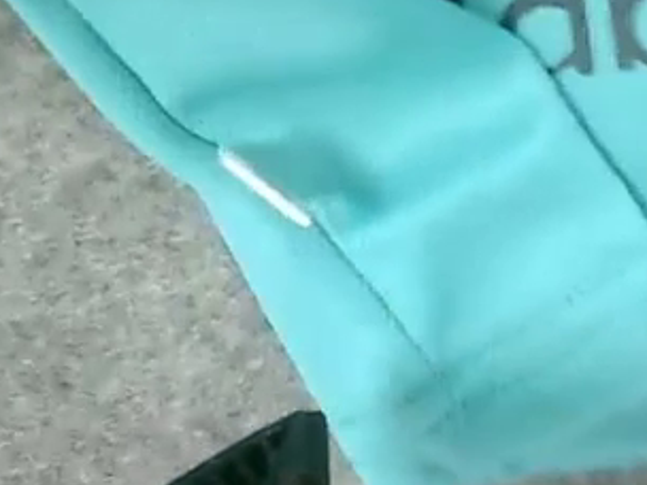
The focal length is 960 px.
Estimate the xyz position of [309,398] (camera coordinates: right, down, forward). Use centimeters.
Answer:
(-0.2, 2.8, 16.9)

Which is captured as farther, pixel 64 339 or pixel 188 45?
pixel 64 339

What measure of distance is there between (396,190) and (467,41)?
0.025 m

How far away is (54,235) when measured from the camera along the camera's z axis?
6.26 inches

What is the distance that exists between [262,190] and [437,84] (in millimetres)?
31

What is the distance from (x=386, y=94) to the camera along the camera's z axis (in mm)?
135

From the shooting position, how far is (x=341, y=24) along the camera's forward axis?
0.413ft

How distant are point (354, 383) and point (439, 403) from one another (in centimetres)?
1.5

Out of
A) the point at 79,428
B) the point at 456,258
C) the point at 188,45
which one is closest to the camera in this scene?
the point at 188,45

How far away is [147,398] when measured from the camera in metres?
0.171

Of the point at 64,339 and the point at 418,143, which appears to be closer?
the point at 418,143

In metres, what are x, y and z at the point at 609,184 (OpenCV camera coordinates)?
(0.043, -0.009, 0.142)

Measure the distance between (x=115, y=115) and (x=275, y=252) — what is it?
32 millimetres

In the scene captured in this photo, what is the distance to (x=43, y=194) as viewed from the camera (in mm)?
156

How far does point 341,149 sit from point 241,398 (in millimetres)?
53

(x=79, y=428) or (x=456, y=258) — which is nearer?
(x=456, y=258)

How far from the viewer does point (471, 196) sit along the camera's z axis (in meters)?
0.144

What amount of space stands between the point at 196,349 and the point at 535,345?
57mm

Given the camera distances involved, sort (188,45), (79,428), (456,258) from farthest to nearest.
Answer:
1. (79,428)
2. (456,258)
3. (188,45)

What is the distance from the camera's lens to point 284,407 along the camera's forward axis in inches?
6.68

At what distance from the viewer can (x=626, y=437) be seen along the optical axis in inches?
6.29

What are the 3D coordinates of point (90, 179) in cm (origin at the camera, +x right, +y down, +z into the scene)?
(-3.7, -1.0, 15.4)

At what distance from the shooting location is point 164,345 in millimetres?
166
